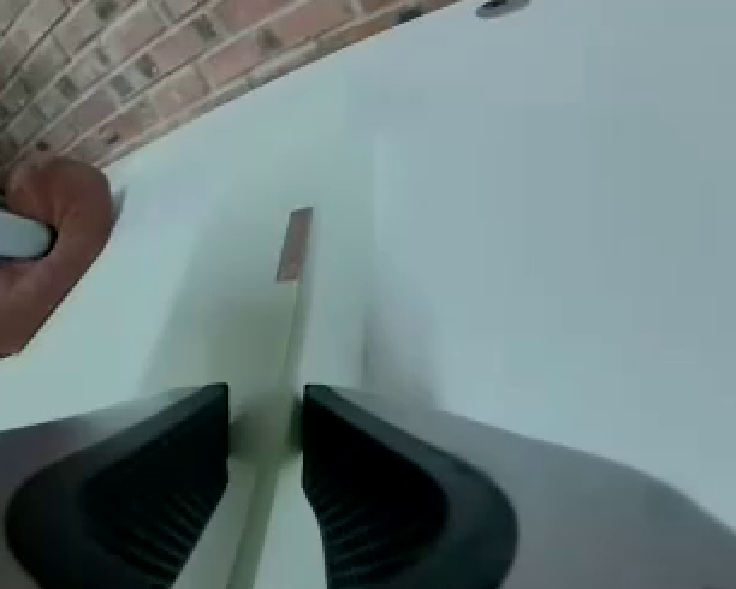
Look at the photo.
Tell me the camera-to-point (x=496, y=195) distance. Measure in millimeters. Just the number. 203
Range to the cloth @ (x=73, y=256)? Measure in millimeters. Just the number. 196
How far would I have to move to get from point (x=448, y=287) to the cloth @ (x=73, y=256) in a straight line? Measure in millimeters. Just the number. 239
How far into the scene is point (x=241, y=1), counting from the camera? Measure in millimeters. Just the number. 353
